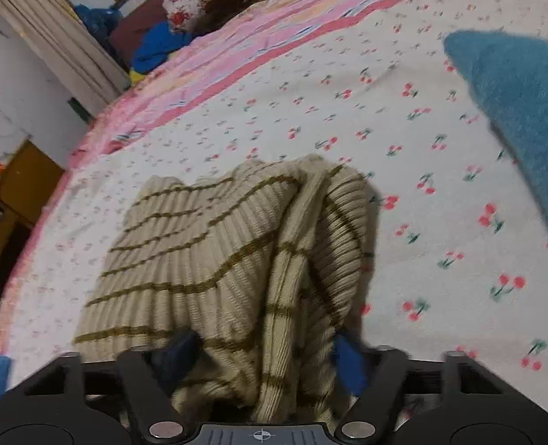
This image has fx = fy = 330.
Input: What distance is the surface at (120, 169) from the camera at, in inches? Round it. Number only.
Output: 21
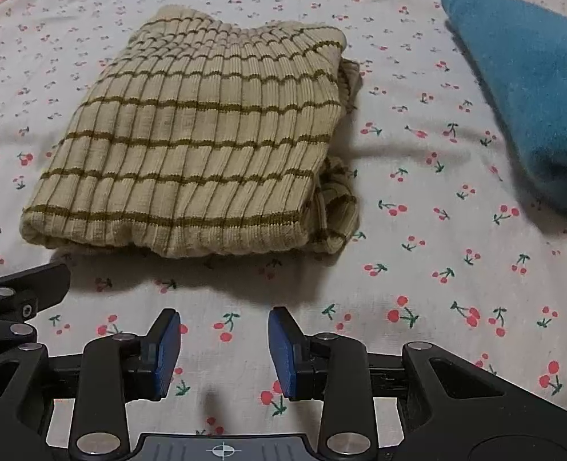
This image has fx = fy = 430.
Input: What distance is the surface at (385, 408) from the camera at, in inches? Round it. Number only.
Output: 7
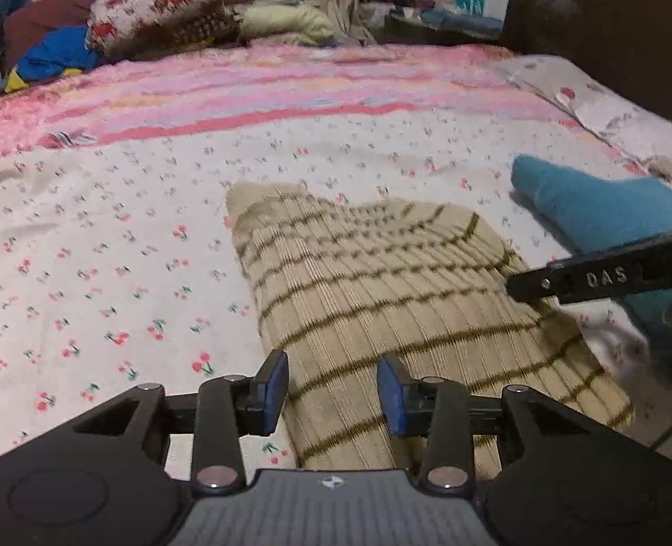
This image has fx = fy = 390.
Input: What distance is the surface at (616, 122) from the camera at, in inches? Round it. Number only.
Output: 28
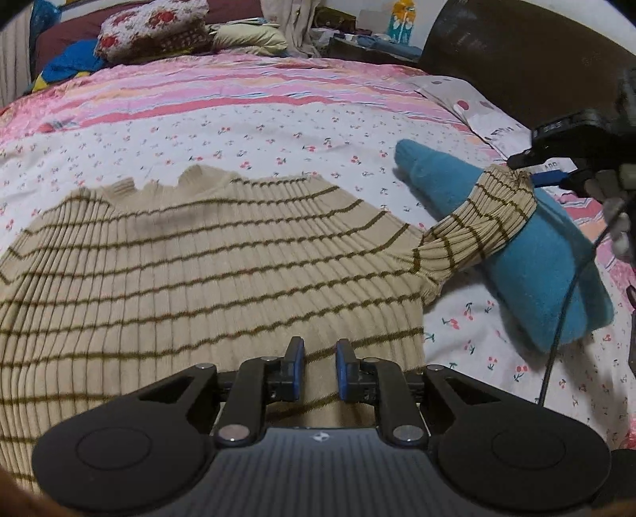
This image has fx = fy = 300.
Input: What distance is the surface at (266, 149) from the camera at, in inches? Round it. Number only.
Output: 15
